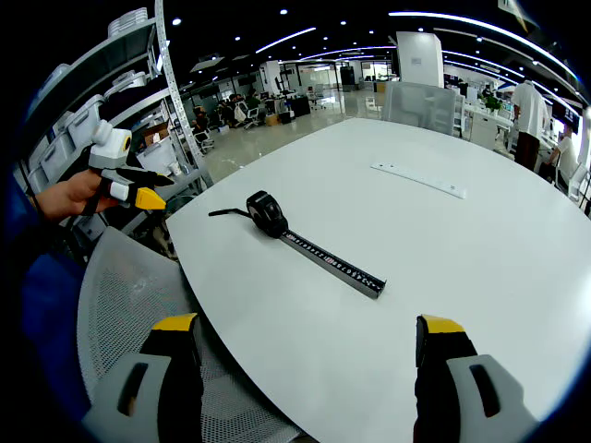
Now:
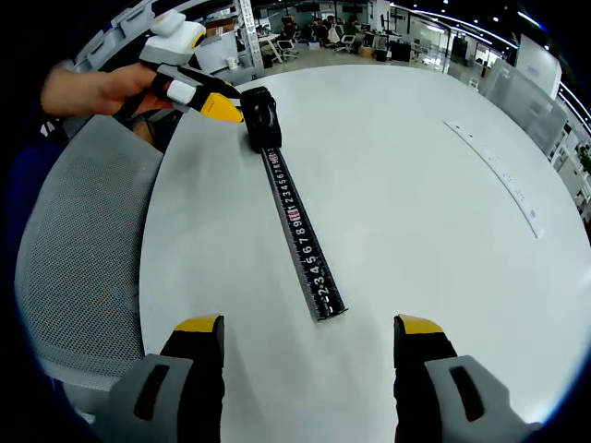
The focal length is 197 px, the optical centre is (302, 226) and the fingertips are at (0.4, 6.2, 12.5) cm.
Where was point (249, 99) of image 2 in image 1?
[254, 204]
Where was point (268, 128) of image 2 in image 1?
[277, 220]
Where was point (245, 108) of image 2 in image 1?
[255, 210]
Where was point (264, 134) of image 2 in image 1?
[273, 224]
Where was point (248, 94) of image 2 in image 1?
[252, 201]
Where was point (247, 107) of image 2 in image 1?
[257, 210]
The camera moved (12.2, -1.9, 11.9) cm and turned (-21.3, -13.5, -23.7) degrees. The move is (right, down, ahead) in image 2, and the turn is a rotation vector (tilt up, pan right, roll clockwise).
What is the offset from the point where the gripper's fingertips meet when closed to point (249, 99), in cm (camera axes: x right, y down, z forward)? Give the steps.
Same point in image 1: (254, 204)
Lens distortion: too large to triangulate
Depth by eye ≈ 21.7 cm
Right of the camera ≈ -7.1 cm
Down from the camera ≈ -17.1 cm
Offset = (right, down, depth) − fingertips = (-7.1, -17.1, 21.7) − (0.4, 6.2, 12.5) = (-7.5, -23.3, 9.2) cm
If I closed now, would that point be between the fingertips? no
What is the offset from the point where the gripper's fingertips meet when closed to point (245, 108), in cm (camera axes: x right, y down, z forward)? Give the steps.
Same point in image 1: (255, 210)
Lens distortion: too large to triangulate
Depth by eye ≈ 22.5 cm
Right of the camera ≈ -7.8 cm
Down from the camera ≈ -16.1 cm
Offset = (right, down, depth) − fingertips = (-7.8, -16.1, 22.5) − (0.4, 6.2, 12.5) = (-8.2, -22.3, 10.0) cm
If I closed now, would that point be between the fingertips? no
